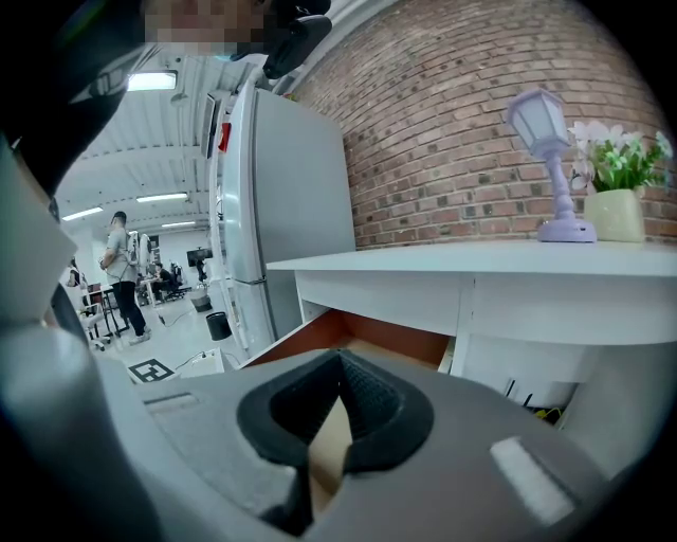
The distance between the lens and the surface at x=354, y=220 is 93.9 cm.
The distance between the lens and the surface at x=261, y=282 is 52.3 cm.
The distance between the lens and the surface at x=264, y=320 is 53.7 cm.
The distance between the lens and the surface at x=327, y=182 is 73.1 cm.
The distance between the lens and the surface at x=274, y=227 is 55.4 cm.
The distance between the lens and the surface at x=222, y=279 is 89.3 cm.
In this image, the depth of the surface at x=281, y=177 is roughly 56.2 cm.
